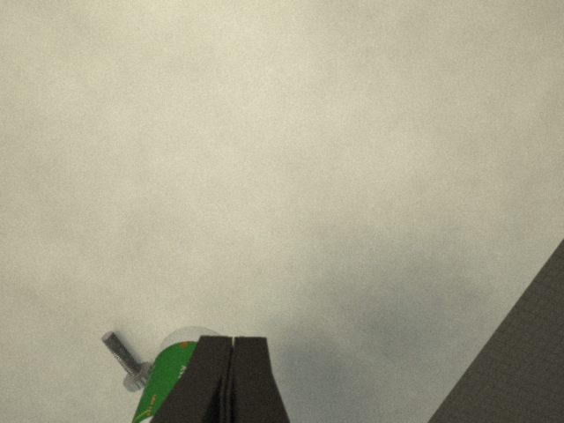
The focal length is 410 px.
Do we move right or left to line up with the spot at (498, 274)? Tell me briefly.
The spot at (498, 274)? right.
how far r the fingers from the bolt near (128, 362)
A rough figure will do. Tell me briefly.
The fingertips are 137 mm from the bolt near (128, 362).
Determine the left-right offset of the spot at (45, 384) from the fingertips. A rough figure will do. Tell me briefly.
135 mm to the left, more or less.
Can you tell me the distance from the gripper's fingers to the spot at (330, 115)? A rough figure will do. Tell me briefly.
roughly 134 mm
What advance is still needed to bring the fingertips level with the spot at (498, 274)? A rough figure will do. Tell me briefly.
Still 106 mm.
